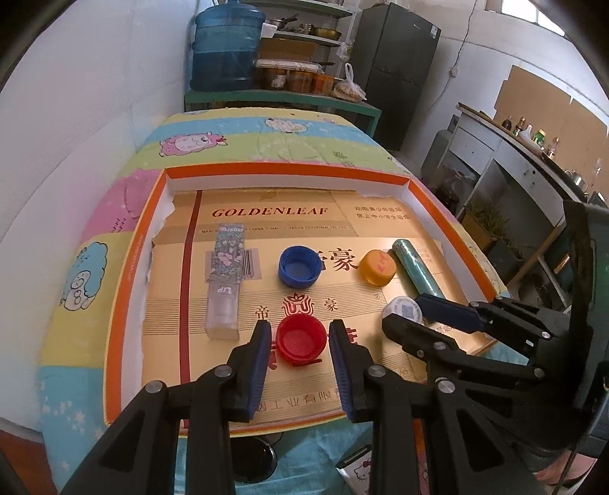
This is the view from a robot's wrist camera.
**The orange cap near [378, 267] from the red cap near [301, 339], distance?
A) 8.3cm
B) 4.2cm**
A) 8.3cm

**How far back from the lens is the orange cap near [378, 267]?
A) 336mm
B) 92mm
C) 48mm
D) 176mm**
D) 176mm

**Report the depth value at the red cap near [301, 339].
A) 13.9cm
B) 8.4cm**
A) 13.9cm

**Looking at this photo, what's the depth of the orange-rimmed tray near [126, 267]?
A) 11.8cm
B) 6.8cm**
A) 11.8cm

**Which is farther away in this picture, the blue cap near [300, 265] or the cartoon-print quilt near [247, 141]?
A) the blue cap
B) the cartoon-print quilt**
B) the cartoon-print quilt

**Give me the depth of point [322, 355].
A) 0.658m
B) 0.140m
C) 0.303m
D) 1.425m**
B) 0.140m

